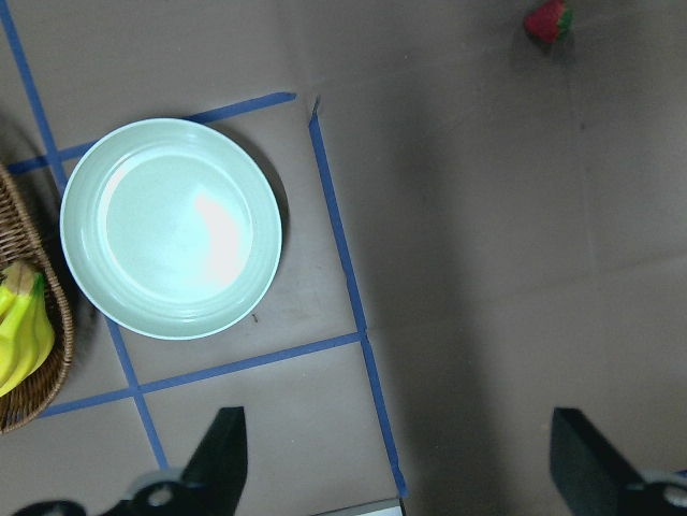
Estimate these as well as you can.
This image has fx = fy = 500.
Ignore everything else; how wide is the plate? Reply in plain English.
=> The plate measures 19.3 cm across.
